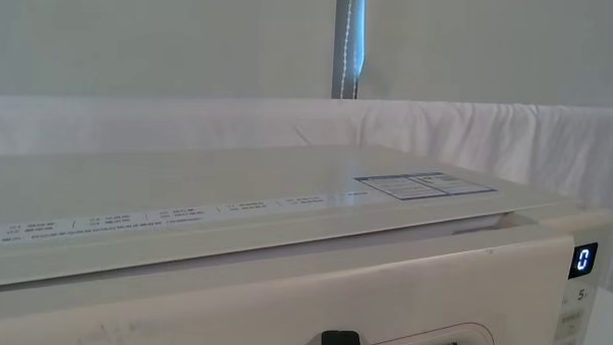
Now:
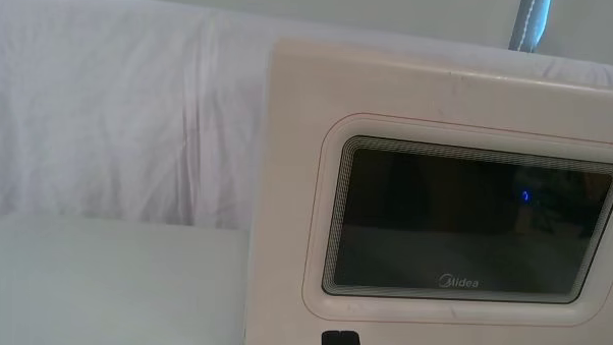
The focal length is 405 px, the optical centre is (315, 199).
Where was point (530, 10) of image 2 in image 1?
[345, 41]
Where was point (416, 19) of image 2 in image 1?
[224, 62]
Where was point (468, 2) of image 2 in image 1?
[279, 37]
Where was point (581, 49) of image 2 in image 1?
[403, 75]
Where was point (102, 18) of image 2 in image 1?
out of view
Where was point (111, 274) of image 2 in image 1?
out of view
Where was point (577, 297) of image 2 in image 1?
out of view
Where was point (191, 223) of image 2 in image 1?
out of view
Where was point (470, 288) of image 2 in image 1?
out of view
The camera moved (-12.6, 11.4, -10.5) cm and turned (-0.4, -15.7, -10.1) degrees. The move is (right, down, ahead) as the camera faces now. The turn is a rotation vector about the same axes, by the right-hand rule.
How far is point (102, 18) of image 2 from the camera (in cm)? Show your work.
Same point in image 1: out of view, so can't triangulate
Depth ≈ 55.8 cm
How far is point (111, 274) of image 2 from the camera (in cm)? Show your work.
Same point in image 1: out of view, so can't triangulate
Depth ≈ 44.6 cm
